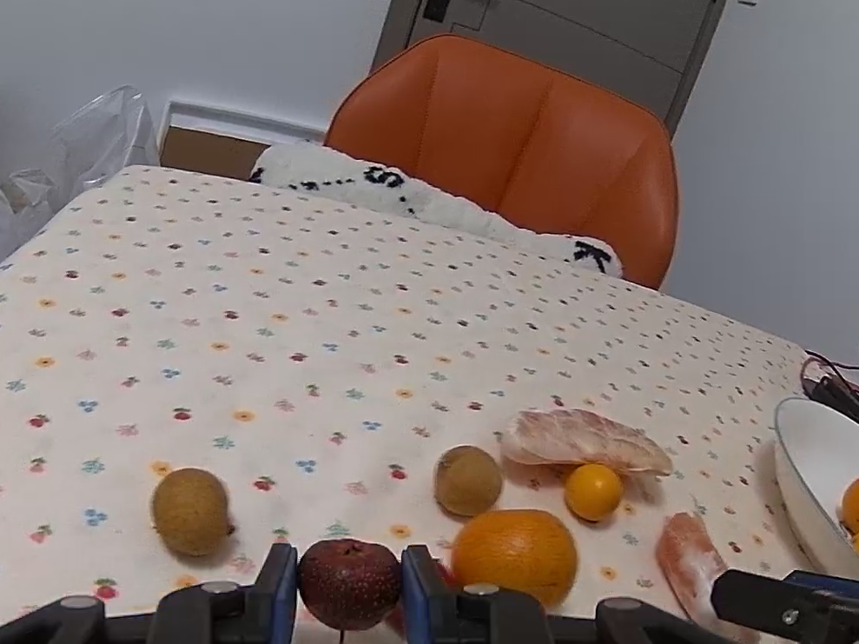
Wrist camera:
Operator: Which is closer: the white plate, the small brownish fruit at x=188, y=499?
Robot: the small brownish fruit
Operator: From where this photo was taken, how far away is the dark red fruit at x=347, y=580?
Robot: about 143 mm
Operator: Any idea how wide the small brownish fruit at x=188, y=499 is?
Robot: about 24 mm
